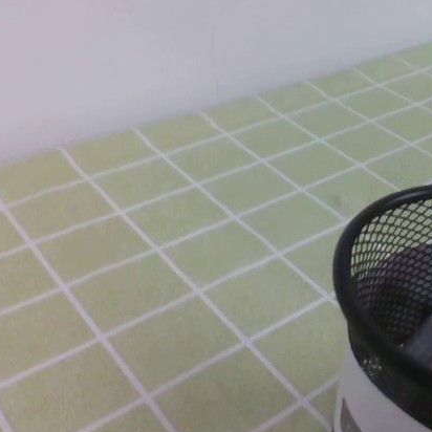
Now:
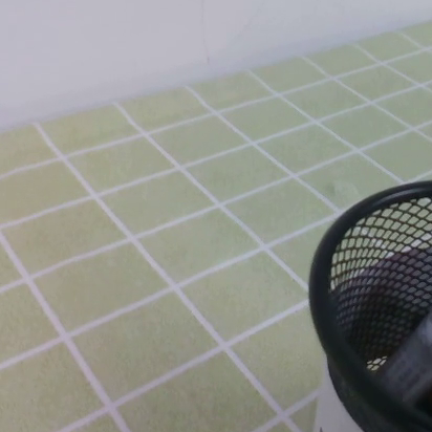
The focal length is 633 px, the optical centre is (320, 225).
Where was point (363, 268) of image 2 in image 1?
[377, 261]
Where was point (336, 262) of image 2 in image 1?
[354, 253]
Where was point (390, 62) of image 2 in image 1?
[387, 83]
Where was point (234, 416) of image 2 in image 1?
[259, 403]
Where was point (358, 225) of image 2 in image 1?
[372, 222]
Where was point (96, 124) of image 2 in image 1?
[117, 147]
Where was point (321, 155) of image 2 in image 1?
[326, 170]
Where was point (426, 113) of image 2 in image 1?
[422, 129]
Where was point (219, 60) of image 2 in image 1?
[228, 86]
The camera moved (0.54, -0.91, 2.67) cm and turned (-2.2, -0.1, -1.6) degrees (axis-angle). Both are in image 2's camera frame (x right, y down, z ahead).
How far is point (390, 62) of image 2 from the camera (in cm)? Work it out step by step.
Same point in image 1: (387, 83)
Lens distortion: small
Without the rotation = (387, 83) rotated by (2.2, 0.1, 1.6) degrees = (393, 59)
Parallax in x = 393 - 390 = 3 px, too small to triangulate
Estimated depth ≈ 47.7 cm
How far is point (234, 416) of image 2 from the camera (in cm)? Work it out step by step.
Same point in image 1: (259, 403)
Lens distortion: small
Without the rotation = (259, 403) rotated by (2.2, 0.1, 1.6) degrees = (256, 375)
Parallax in y = 375 - 416 = -41 px
Pixels from centre = 375 - 225 = 150 px
Depth = (focal length · move down - pixels from centre · move ahead) / parallax = (633 · (-0.91) - 150 · 2.67) / (-41) = (-576.03 - 400.5) / (-41) = -976.53 / (-41) = 23.8 cm
